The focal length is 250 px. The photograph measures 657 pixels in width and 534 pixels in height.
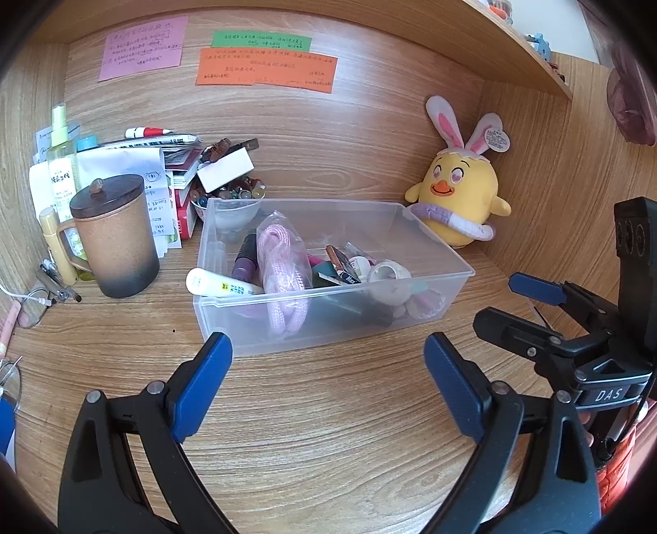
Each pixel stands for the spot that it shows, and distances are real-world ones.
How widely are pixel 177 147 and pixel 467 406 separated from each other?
31.3 cm

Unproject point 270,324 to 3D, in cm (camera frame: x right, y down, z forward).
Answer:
(-4.2, 4.3, 17.8)

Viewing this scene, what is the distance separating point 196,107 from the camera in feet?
0.933

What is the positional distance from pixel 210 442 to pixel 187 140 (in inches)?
11.87

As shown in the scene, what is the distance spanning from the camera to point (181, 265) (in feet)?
0.907

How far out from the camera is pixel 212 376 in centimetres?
8.1

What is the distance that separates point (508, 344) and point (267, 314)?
150 millimetres

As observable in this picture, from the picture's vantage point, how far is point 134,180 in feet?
0.618

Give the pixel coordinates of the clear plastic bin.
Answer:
[460,263]

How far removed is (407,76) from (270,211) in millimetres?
343

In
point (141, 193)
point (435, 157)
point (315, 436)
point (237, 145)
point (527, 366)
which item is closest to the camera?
point (315, 436)

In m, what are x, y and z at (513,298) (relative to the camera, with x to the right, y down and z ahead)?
(0.312, 0.055, 0.338)

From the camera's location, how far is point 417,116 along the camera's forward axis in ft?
1.278

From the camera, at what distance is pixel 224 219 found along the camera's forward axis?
0.913ft

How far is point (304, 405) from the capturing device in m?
0.174

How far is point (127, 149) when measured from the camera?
0.584 ft

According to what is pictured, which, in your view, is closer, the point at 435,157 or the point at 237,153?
the point at 237,153

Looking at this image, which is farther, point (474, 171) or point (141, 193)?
point (474, 171)
